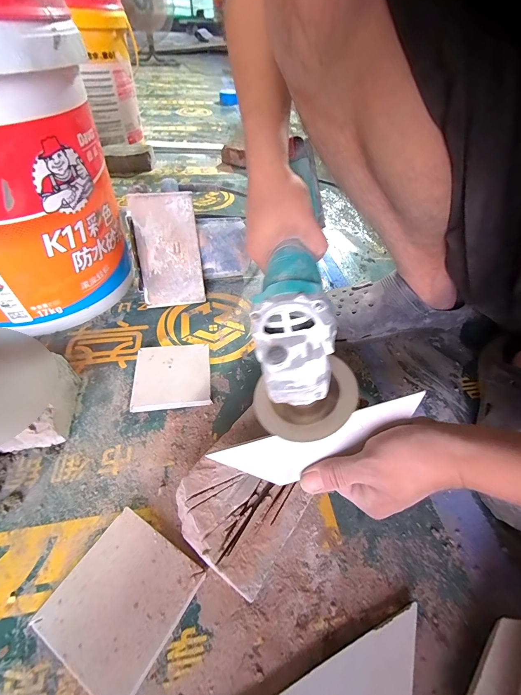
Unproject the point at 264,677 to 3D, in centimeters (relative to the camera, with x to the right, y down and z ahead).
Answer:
(0.3, 25.1, 22.8)

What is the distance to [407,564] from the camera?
27.9cm

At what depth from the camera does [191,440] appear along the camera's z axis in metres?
0.35

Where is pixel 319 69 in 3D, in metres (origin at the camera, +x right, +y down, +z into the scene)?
(0.041, -0.189, 0.208)

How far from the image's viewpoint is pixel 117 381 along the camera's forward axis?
40.5 centimetres

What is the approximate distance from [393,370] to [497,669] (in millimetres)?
297

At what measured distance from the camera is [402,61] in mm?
190

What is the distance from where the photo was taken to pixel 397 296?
42.1cm

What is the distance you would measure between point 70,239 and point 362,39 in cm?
38.1

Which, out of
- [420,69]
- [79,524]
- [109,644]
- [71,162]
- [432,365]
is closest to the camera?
[420,69]

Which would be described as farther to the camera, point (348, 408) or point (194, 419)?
point (194, 419)

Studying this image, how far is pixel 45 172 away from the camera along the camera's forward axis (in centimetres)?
34.3

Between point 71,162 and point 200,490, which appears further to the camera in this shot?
point 71,162

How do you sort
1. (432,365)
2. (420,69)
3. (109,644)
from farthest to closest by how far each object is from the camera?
1. (432,365)
2. (109,644)
3. (420,69)

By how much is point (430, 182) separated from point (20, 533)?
1.598ft

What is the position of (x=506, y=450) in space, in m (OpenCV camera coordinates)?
(0.174, 0.074, 0.213)

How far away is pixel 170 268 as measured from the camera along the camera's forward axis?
49.7cm

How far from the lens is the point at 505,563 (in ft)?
0.92

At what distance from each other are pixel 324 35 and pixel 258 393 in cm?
27.1

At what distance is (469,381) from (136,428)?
44.8 centimetres

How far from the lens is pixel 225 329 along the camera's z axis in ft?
1.57

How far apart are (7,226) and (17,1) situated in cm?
19.9

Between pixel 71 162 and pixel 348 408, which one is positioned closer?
pixel 348 408
